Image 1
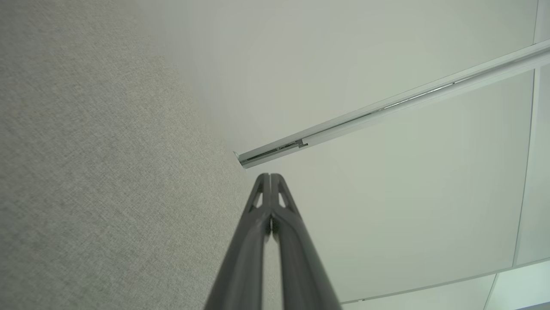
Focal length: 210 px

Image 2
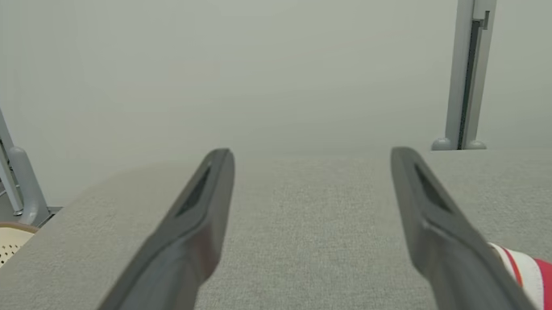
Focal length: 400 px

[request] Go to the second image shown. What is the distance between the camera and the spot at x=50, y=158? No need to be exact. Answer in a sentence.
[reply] Along the camera's viewing axis, the spot at x=50, y=158 is 97 cm out.
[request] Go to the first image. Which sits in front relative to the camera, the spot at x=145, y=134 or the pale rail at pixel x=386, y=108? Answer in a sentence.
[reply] Of the spot at x=145, y=134 and the pale rail at pixel x=386, y=108, the shallower in depth is the spot at x=145, y=134.
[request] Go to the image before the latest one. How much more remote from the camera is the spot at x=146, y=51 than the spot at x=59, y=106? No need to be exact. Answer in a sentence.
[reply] The range offset of the spot at x=146, y=51 beyond the spot at x=59, y=106 is 14 cm.
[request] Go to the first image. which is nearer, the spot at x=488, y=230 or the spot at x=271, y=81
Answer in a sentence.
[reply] In the depth comparison of the spot at x=488, y=230 and the spot at x=271, y=81, the closer one is the spot at x=271, y=81.
